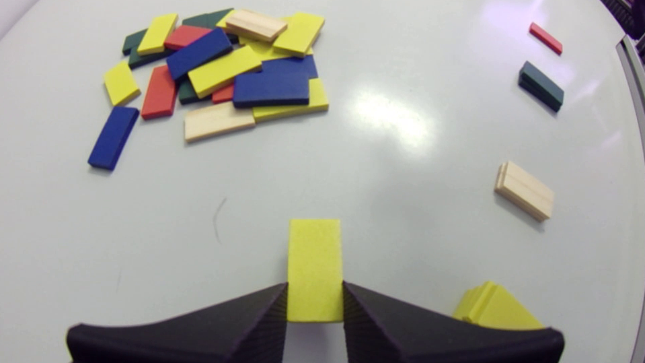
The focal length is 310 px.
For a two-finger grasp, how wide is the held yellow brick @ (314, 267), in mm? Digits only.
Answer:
24
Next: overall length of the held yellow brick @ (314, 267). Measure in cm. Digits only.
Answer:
4.6
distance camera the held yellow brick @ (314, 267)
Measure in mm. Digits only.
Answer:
132
